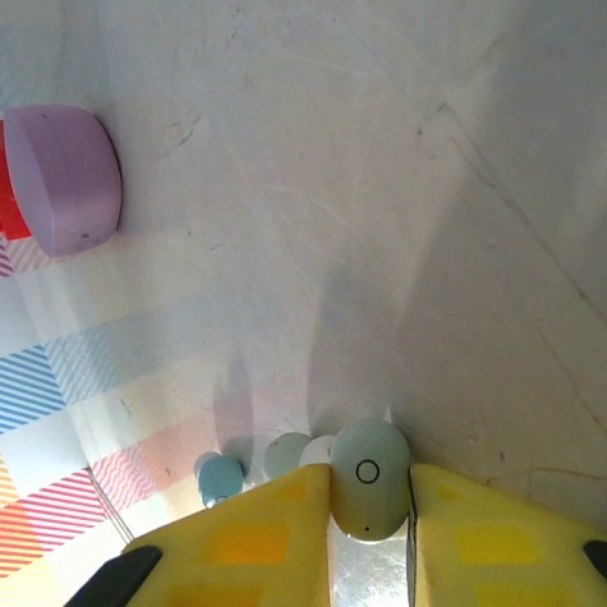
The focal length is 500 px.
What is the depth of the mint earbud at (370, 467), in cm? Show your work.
True span ~ 2.2 cm
Endpoints: (370, 418), (370, 541)
Span in the image = 541 - 418 = 123 px
Distance from the camera = focal length * true span / span in the image = 500 * 2.2 / 123 = 8.9 cm
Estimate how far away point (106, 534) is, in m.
0.68
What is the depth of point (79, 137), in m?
0.15
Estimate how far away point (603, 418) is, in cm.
6.3
